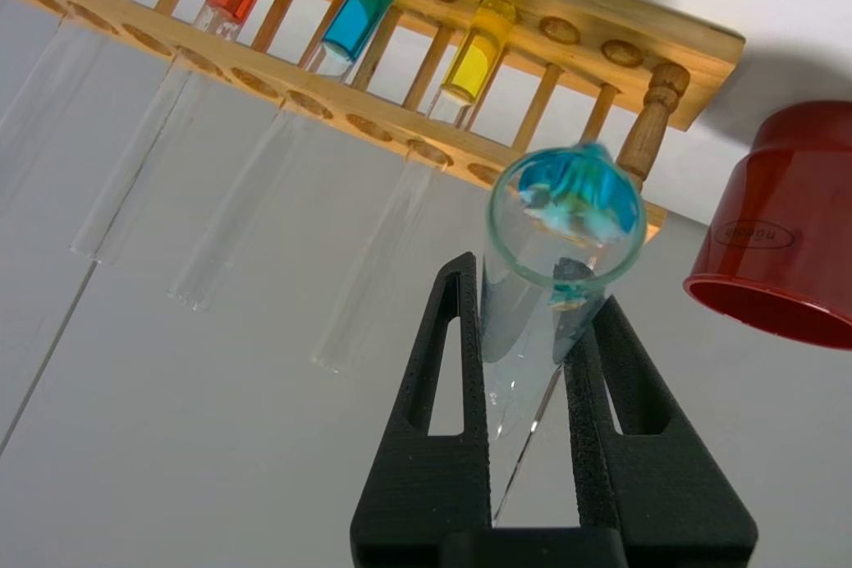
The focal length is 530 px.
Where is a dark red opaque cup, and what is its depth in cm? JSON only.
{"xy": [816, 222], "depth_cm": 21.0}
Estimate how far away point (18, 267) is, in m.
0.457
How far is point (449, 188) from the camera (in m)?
0.443
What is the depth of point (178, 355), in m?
0.445
